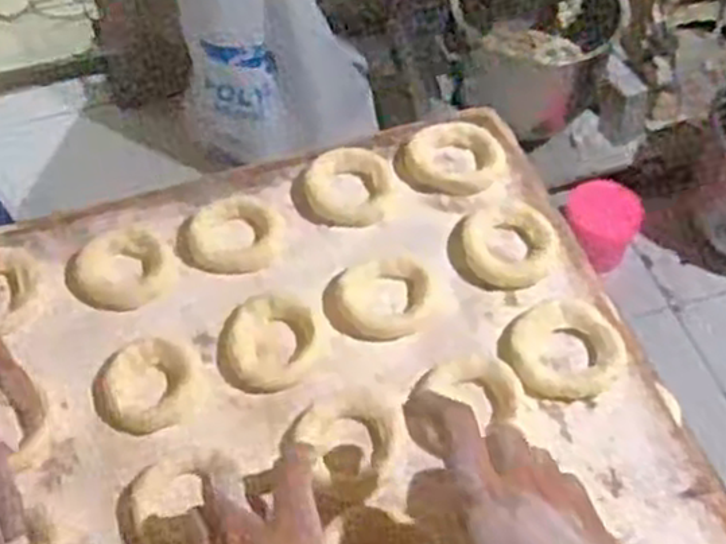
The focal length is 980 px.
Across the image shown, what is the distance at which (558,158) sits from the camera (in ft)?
6.28

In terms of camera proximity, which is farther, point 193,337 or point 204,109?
point 204,109

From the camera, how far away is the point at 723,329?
6.045 feet

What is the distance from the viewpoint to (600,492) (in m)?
0.55

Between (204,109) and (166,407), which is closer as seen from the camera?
(166,407)

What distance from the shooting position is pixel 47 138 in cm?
207.1

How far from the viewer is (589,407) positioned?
1.893 ft

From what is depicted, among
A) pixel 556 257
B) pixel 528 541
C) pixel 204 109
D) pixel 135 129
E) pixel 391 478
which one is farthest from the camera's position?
pixel 135 129

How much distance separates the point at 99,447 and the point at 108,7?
1472 millimetres

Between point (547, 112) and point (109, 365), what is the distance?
142.8 cm

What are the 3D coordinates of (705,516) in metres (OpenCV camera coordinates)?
(0.181, 0.130, 0.543)

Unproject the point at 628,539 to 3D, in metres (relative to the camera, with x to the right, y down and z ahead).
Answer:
(0.138, 0.140, 0.531)

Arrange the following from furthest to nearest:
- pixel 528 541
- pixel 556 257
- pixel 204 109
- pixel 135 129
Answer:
pixel 135 129 → pixel 204 109 → pixel 556 257 → pixel 528 541

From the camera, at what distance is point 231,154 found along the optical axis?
175.2 cm

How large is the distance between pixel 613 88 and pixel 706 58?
189mm

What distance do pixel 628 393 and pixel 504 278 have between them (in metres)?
0.10

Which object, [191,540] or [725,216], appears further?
[725,216]

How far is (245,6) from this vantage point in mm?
1523

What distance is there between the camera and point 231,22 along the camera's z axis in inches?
60.78

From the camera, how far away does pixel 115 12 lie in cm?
185.7

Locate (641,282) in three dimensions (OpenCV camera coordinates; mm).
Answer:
(495, 18, 1799)

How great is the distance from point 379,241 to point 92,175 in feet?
5.25

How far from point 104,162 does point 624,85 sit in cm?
108.6
